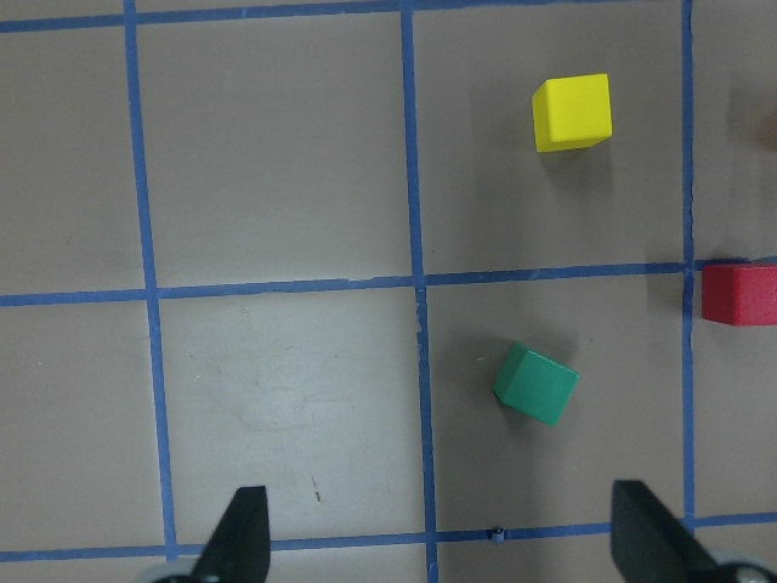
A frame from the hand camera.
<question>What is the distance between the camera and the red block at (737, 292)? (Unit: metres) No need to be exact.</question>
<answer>around 0.45m</answer>
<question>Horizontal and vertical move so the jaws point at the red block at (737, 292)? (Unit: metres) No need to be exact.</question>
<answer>right 0.27m, up 0.03m</answer>
